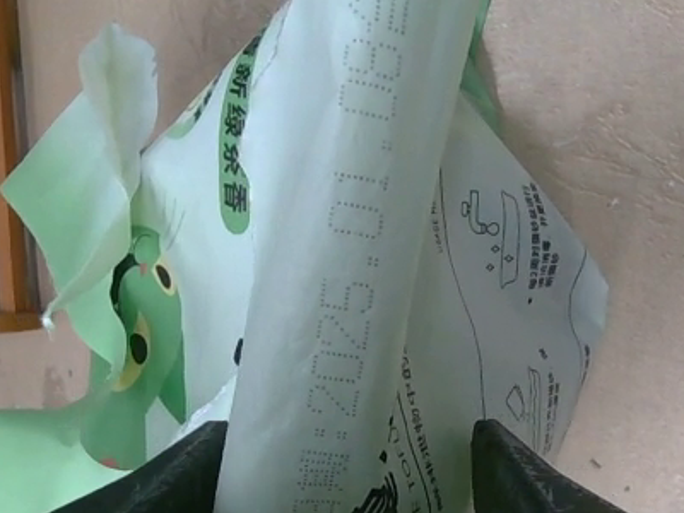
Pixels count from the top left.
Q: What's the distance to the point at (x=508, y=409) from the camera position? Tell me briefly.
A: 150mm.
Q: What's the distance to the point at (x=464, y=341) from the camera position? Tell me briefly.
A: 141mm.
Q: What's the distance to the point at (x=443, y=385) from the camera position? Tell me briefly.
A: 132mm.
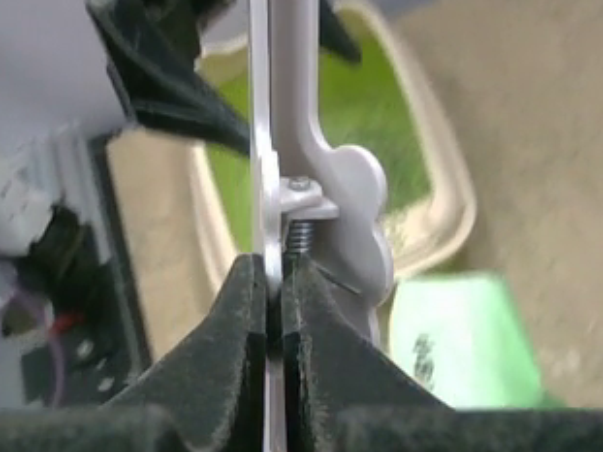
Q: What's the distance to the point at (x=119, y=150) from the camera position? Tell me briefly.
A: 1053mm.
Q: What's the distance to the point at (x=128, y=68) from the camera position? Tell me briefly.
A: 375mm.
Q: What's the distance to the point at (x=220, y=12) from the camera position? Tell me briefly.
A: 437mm.
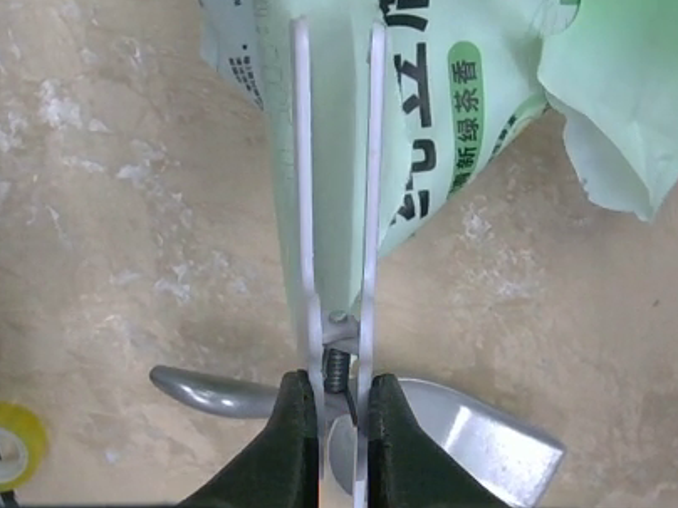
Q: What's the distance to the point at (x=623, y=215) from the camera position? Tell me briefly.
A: 368mm.
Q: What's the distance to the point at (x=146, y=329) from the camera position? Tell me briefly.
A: 361mm.
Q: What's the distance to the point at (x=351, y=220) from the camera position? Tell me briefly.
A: 149mm.
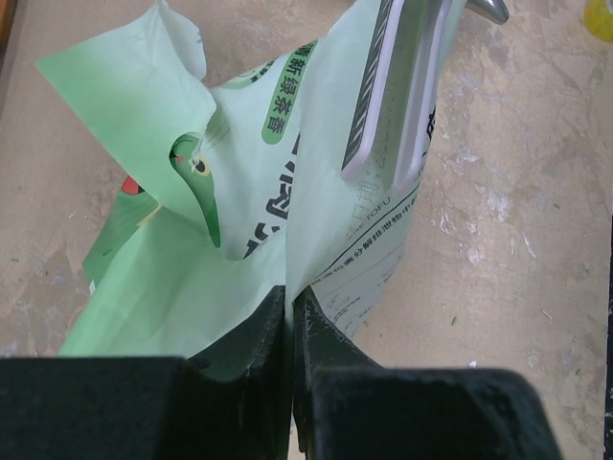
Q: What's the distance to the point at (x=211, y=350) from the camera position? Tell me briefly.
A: 85mm.
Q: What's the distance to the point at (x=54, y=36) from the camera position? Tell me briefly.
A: 328mm.
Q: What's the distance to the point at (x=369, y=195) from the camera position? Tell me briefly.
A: 123mm.
